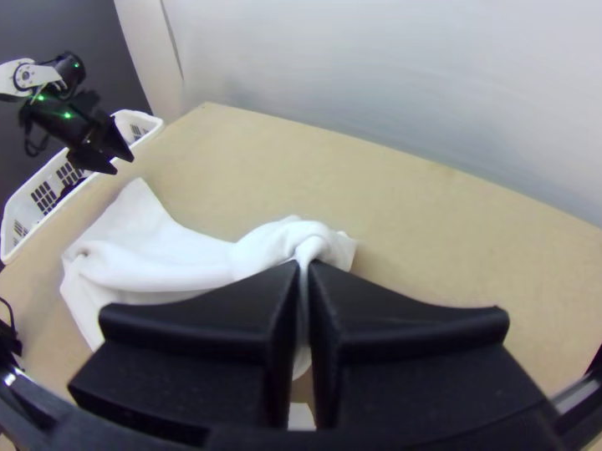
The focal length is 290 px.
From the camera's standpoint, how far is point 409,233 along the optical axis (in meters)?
0.323

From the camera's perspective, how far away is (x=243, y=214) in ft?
1.259

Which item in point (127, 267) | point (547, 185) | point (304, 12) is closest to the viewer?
point (127, 267)

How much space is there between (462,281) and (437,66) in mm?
350

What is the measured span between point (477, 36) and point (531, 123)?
168 millimetres

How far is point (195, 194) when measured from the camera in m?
0.426

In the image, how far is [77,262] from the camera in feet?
1.010

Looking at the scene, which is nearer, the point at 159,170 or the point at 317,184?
the point at 317,184

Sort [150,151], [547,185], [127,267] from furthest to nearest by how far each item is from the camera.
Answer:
1. [150,151]
2. [547,185]
3. [127,267]

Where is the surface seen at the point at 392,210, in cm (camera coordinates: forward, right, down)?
(35.0, 11.5, -1.7)

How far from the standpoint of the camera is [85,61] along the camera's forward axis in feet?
3.035

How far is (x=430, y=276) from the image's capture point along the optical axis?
0.282m

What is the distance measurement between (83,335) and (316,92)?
637 millimetres

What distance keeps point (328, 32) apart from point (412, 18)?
179mm

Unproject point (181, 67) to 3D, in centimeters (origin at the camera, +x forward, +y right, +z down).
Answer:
(87.3, -44.9, -56.9)

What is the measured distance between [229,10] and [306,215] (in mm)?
586

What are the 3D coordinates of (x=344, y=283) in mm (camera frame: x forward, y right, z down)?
(74, 11, 15)

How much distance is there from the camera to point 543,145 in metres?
0.343

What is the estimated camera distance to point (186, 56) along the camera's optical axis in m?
0.810

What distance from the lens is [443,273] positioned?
28.1cm

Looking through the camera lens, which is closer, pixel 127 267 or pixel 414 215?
pixel 127 267

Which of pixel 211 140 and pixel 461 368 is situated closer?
pixel 461 368

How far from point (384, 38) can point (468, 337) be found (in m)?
0.517
